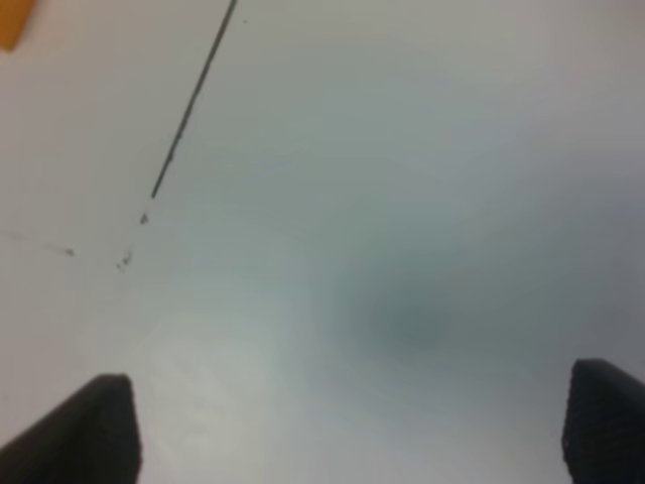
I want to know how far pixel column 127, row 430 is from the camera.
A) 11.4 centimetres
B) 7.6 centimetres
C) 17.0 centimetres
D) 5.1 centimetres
A)
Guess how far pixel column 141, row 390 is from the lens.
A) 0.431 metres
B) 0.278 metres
B)
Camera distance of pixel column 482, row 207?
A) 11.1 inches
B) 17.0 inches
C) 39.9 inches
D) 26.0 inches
A)
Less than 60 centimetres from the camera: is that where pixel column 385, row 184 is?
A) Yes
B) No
A)
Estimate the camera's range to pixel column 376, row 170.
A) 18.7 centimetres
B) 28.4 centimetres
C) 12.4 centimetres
B)
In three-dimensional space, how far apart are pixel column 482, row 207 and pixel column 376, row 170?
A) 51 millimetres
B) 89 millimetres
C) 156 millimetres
A)
